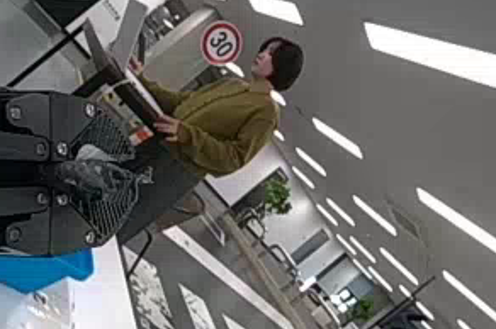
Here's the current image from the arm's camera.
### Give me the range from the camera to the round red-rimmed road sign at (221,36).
around 147.9 inches

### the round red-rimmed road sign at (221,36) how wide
around 16.5 inches

